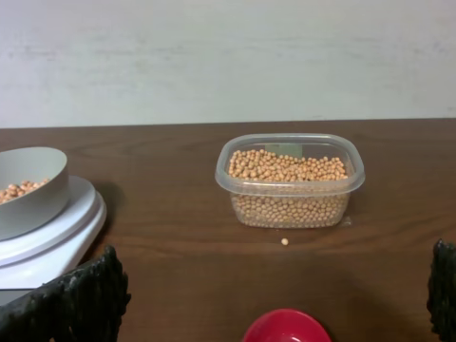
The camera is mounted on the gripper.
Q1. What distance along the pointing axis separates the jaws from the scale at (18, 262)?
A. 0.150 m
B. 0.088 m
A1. A

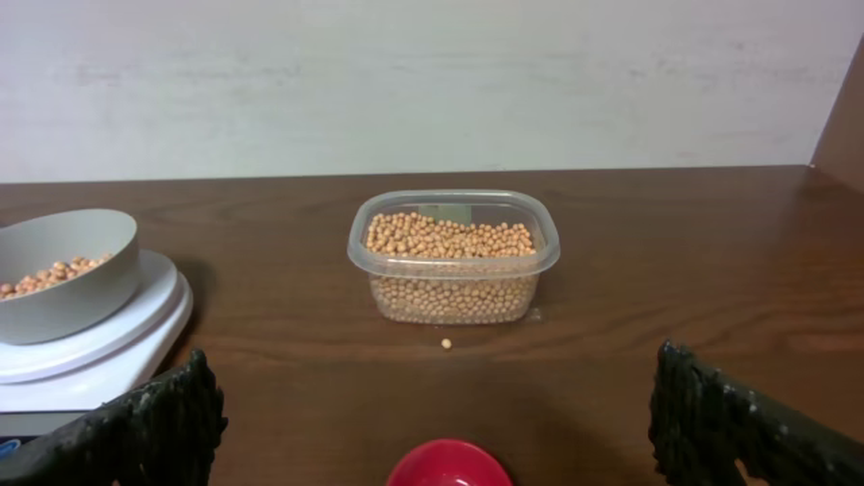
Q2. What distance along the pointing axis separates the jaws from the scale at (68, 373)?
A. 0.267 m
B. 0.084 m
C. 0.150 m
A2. C

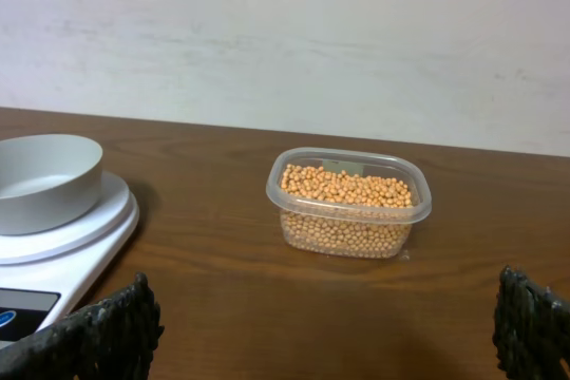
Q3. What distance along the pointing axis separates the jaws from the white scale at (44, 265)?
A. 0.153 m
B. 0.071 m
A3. A

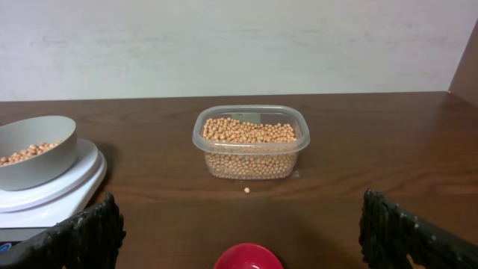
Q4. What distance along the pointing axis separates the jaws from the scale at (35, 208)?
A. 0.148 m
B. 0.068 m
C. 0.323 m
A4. A

